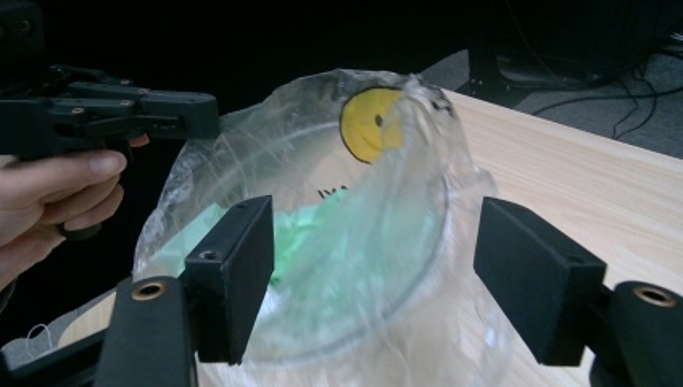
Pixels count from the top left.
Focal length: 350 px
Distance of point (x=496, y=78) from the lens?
149 centimetres.
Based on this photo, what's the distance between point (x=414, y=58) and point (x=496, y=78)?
38 centimetres.
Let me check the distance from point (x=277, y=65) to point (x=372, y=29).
38 centimetres.
